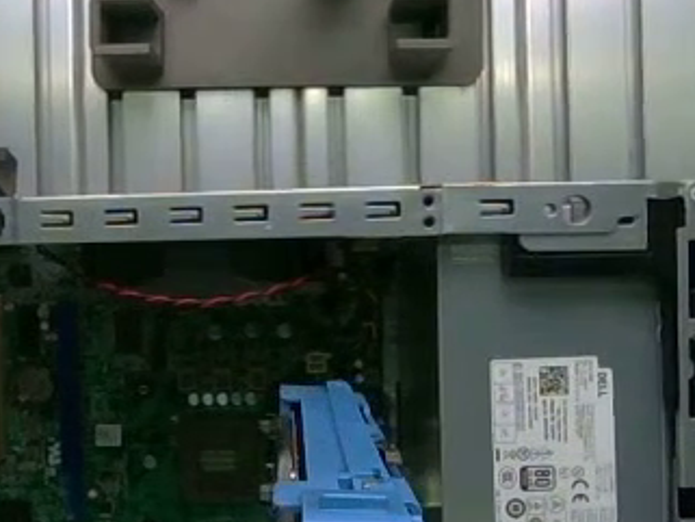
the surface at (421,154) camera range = 0.462 metres
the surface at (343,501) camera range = 0.142 metres
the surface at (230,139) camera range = 0.458 metres
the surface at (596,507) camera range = 0.306 metres
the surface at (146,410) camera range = 0.440 metres
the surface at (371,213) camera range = 0.287 metres
